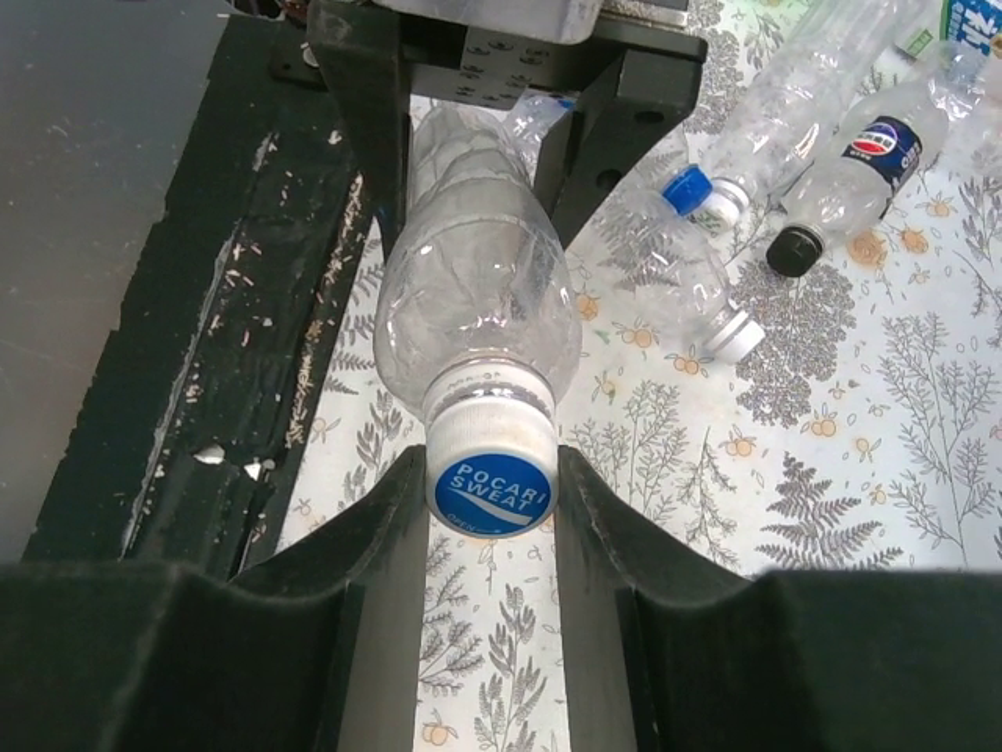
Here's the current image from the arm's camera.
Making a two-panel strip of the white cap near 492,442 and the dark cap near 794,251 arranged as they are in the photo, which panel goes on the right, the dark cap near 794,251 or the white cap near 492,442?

The dark cap.

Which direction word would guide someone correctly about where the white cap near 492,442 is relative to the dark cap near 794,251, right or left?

Left.

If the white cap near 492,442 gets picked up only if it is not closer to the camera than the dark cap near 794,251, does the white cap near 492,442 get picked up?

No.

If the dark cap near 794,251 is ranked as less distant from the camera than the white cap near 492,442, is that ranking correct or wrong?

Wrong.

